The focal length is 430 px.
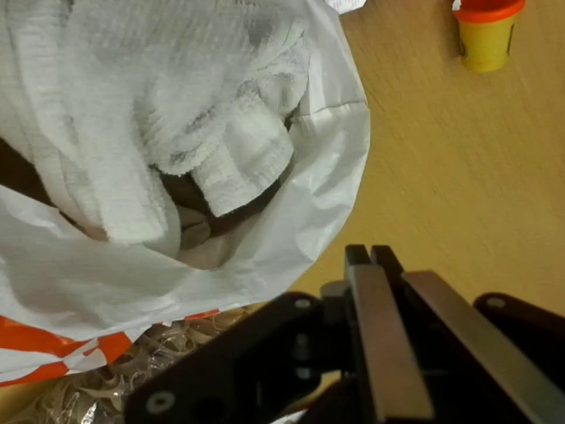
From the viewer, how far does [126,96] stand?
0.688 ft

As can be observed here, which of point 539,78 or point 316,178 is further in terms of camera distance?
point 539,78

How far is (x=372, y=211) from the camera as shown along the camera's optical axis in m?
0.451

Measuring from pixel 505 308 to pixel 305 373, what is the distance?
5.8cm

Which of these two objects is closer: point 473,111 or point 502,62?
point 502,62

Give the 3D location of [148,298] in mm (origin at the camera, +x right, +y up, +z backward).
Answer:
(-78, -51, -254)

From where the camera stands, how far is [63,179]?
0.765 ft

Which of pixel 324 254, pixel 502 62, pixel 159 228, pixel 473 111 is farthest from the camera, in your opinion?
pixel 324 254

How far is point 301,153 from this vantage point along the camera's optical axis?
0.292 meters

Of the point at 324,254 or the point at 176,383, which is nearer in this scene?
the point at 176,383

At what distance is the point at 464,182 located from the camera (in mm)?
468

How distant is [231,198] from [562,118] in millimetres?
399

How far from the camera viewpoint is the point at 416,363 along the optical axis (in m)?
0.088

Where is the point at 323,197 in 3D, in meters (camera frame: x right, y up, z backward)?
(0.027, 0.009, -0.279)

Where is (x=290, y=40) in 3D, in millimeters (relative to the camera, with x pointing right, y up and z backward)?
(5, 99, -250)

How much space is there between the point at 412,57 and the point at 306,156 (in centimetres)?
15.3

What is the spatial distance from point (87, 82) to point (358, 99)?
6.52 inches

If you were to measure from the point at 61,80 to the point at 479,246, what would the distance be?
50.0cm

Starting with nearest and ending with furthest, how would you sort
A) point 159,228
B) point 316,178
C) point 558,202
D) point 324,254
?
point 159,228 → point 316,178 → point 324,254 → point 558,202

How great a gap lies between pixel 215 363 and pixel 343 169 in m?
0.206

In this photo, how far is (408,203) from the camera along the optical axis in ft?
1.509

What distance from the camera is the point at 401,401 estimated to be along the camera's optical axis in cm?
7.4

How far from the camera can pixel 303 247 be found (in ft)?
0.912
